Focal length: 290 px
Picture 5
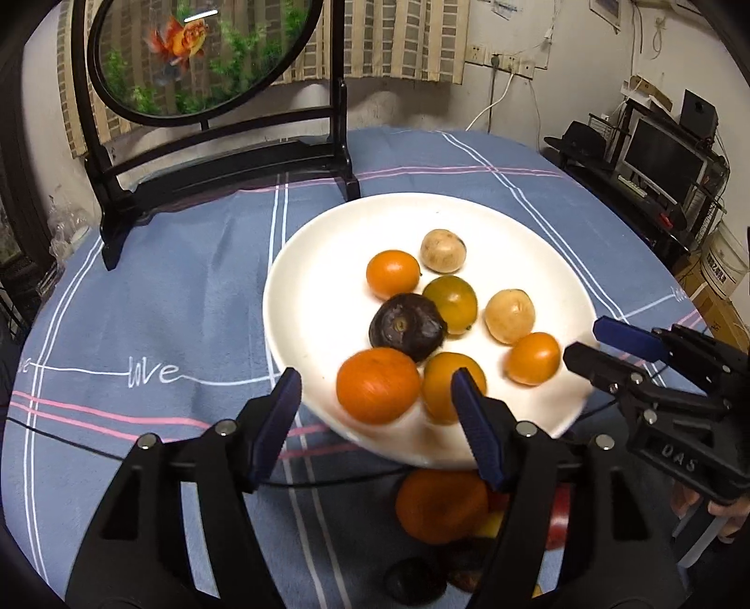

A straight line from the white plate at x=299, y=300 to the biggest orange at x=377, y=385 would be 9.7 centimeters long.
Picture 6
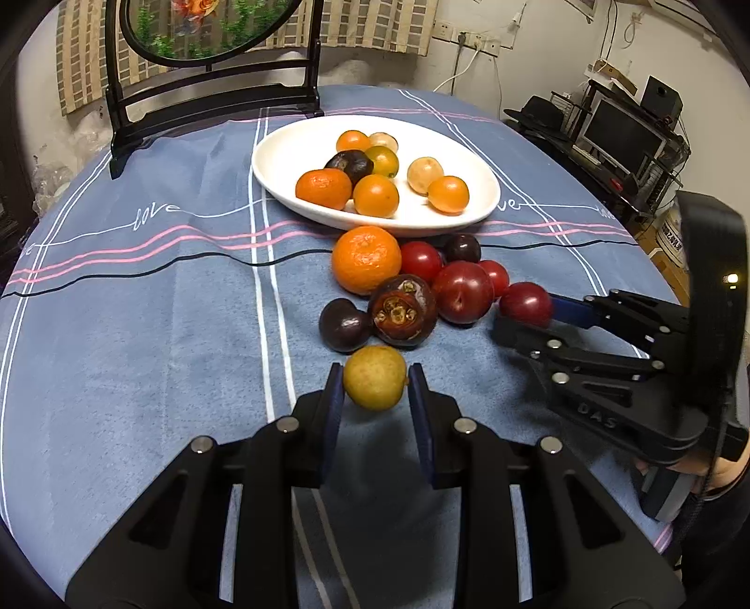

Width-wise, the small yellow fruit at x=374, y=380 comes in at 2.5 centimeters.
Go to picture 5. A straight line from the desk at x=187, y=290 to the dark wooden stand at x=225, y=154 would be 20.6 centimeters long.
